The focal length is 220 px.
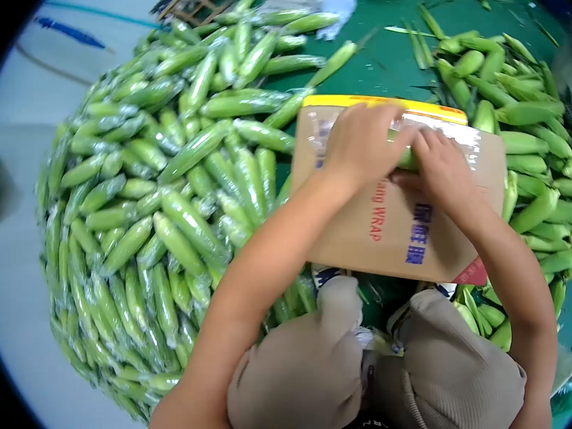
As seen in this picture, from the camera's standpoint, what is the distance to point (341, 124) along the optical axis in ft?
0.841

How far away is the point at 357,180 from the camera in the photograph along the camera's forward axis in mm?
248

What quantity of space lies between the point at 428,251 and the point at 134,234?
2.283 ft

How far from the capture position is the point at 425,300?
13.09 inches

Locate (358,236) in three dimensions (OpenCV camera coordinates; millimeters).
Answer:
(130, 39, 380)

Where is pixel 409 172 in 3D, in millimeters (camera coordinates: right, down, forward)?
(194, -68, 305)

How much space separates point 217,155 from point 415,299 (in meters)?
0.591

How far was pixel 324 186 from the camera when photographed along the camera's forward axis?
0.848 feet

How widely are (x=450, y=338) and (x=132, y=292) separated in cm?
69.8

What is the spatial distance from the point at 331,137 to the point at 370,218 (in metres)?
0.173

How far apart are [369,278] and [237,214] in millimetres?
403

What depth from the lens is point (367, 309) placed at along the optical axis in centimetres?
57.3

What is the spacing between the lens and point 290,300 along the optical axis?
56.7cm

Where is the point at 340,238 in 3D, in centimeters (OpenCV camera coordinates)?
(9.9, 4.4, 39.2)

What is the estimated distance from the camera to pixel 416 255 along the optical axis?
13.40 inches

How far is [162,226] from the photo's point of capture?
1.668 ft

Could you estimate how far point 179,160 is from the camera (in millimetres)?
513

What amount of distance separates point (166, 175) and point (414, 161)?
558 millimetres
